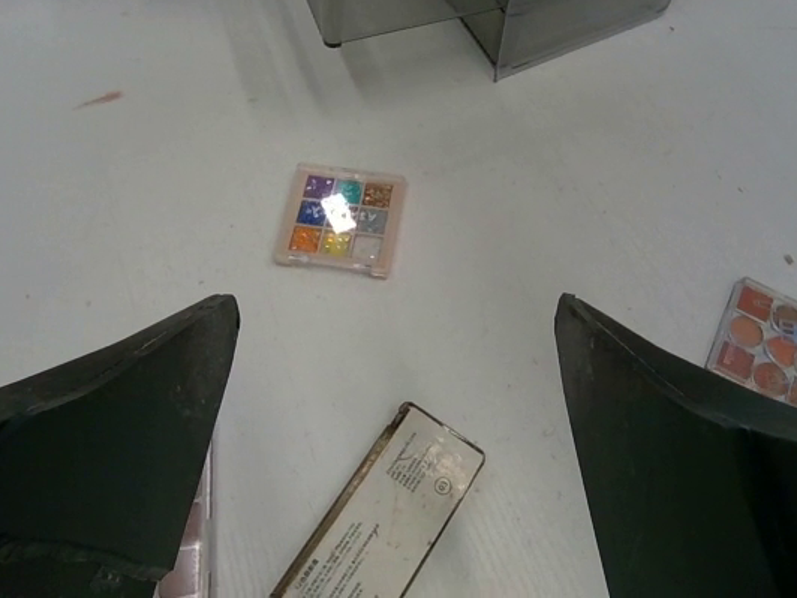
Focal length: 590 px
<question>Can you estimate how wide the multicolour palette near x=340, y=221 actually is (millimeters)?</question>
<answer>72</answer>
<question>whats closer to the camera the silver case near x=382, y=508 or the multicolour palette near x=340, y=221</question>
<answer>silver case</answer>
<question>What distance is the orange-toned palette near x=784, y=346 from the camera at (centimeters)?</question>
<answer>33.7</answer>
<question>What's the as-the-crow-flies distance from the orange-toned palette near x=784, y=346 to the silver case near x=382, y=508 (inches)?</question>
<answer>9.7</answer>
